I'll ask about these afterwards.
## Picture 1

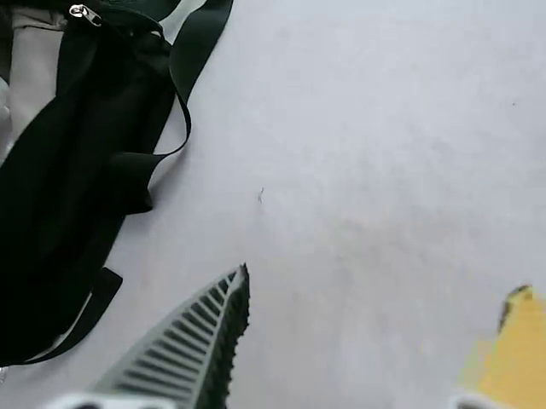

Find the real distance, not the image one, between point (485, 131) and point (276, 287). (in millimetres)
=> 167 mm
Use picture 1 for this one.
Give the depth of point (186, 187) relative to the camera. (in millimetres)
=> 323 mm
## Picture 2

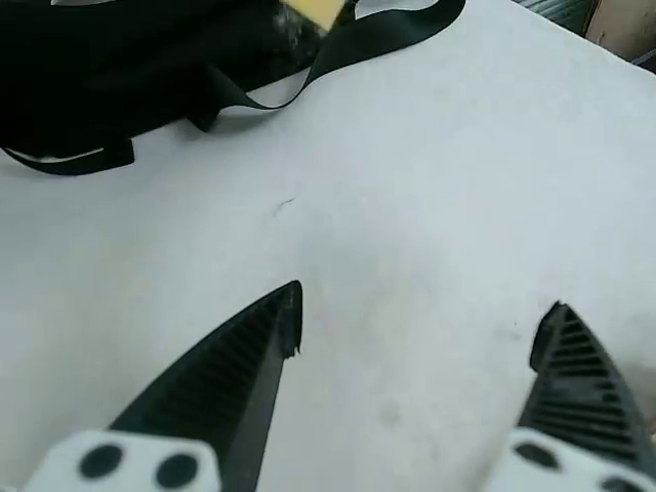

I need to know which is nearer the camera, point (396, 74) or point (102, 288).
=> point (102, 288)
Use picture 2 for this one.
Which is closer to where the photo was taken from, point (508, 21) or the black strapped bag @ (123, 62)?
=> the black strapped bag @ (123, 62)
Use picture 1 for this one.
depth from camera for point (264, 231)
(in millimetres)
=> 273 mm
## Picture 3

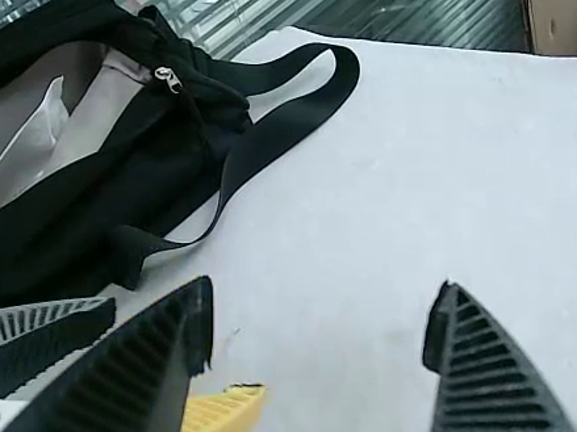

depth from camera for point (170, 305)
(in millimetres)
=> 122 mm
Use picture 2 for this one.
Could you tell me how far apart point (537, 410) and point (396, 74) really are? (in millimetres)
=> 397 mm
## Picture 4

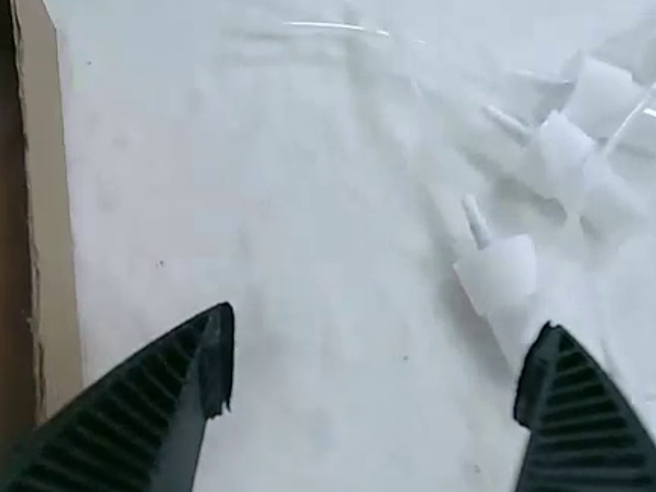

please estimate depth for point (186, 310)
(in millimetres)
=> 218 mm
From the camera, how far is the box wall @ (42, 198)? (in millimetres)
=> 182 mm
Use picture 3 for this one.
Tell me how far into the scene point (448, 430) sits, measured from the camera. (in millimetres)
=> 90 mm
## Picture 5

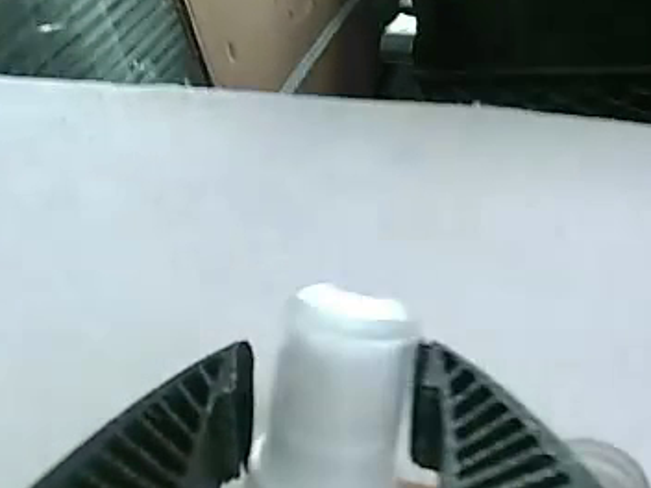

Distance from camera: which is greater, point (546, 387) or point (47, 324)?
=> point (47, 324)
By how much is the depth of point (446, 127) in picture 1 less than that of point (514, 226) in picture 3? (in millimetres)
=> 140 mm
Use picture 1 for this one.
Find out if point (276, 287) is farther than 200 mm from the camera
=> yes
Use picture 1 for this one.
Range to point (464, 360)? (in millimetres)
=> 200 mm
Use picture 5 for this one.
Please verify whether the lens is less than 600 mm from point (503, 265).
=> yes
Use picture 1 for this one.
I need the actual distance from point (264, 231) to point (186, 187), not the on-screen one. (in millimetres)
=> 90 mm
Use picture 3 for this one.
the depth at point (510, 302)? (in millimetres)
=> 354 mm
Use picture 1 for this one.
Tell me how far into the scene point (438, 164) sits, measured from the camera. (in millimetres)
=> 247 mm
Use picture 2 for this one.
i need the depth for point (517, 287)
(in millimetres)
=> 307 mm
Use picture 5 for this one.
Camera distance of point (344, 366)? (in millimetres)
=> 129 mm
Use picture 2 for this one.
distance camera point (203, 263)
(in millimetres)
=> 325 mm
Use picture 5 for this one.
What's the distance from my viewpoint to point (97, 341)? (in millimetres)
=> 348 mm
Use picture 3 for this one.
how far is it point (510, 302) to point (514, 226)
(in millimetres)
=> 64 mm
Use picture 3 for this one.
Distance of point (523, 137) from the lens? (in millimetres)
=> 458 mm
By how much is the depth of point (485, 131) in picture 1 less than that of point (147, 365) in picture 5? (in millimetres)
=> 87 mm
